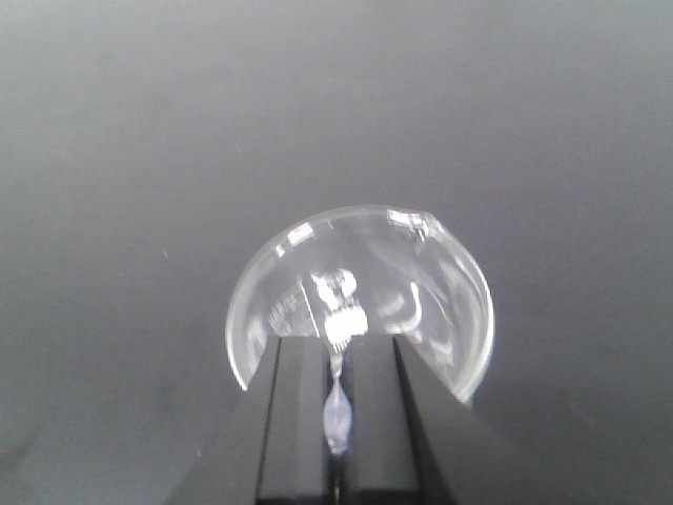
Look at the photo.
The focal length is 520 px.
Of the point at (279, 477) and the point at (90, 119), the point at (279, 477) is higher.
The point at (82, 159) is 0.0 cm above the work surface.
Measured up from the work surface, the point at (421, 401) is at 14.1 cm.
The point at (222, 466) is 15.1 cm above the work surface.
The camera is 22.2 cm above the work surface.
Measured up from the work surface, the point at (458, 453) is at 15.0 cm.
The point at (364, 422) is 14.1 cm above the work surface.
